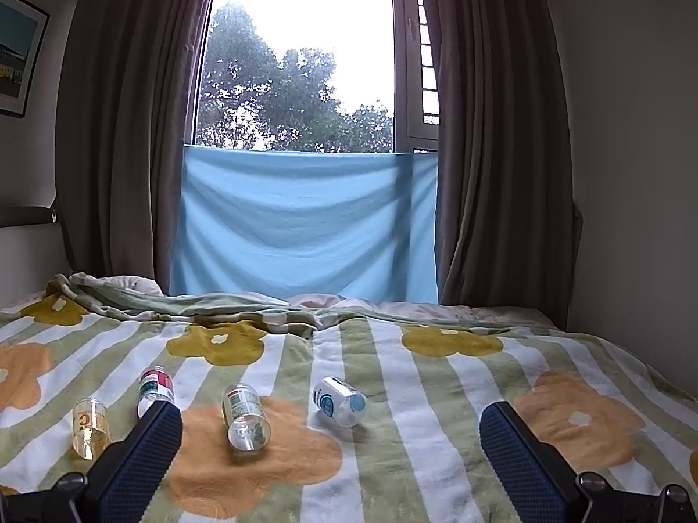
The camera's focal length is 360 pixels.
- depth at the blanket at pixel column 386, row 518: 32.6 cm
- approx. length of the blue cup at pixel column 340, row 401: 8.9 cm
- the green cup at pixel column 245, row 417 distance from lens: 44.8 cm
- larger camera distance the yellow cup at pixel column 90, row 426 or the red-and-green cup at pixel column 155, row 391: The red-and-green cup
